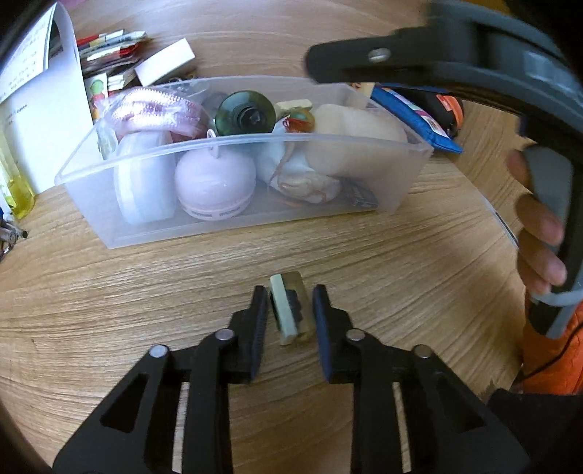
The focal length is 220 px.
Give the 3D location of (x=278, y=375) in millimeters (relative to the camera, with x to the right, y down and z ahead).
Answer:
(-7, 75, 103)

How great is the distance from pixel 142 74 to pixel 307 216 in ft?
0.84

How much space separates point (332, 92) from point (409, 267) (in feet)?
0.72

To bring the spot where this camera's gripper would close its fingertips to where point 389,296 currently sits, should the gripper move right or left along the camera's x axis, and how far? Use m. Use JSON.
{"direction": "right", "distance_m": 0.070}

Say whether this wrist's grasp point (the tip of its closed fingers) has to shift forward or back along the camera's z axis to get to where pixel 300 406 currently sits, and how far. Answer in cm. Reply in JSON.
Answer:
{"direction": "back", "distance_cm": 3.7}

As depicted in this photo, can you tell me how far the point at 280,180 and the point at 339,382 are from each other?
111 mm

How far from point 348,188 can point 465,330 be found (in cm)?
15.3

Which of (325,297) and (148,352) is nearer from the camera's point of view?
(148,352)

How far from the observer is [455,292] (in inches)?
6.00

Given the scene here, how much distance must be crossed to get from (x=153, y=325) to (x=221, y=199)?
0.09m

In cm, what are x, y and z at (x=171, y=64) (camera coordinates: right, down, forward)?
(-14.0, -19.9, 17.5)

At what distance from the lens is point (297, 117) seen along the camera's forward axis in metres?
0.15

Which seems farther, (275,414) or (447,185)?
(447,185)

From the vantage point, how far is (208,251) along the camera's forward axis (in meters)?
0.15

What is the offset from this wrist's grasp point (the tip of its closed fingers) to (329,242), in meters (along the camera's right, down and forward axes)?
(0.029, -0.030, 0.036)

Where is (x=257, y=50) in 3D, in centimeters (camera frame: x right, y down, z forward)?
(-5.2, -28.3, 25.4)

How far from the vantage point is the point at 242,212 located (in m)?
0.15

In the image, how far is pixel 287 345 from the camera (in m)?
0.11

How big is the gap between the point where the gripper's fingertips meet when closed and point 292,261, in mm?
27

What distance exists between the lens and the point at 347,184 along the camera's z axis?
153 millimetres

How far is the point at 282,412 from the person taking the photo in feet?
0.30

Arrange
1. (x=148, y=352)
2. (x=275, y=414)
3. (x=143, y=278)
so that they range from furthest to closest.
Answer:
(x=143, y=278), (x=275, y=414), (x=148, y=352)

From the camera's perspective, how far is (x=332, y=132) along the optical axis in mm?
140

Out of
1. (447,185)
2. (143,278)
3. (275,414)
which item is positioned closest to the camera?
(275,414)

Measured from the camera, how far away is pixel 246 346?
0.07m

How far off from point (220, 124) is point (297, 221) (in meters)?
0.09

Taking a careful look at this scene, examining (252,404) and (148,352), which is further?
(252,404)
